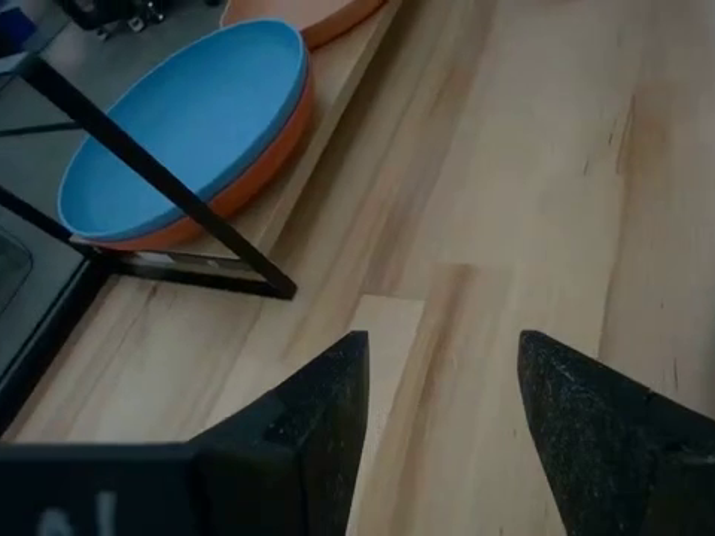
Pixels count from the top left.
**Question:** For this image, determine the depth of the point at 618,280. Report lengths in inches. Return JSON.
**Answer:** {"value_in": 8.7}

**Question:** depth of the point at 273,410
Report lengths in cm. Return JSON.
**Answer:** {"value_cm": 7.0}

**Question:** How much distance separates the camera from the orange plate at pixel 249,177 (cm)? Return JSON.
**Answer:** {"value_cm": 28.6}

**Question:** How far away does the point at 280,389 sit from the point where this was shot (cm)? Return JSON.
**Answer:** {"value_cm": 7.7}

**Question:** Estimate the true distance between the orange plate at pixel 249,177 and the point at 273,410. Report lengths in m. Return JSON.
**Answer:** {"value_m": 0.233}

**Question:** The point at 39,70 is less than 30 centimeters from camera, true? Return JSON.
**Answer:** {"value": true}

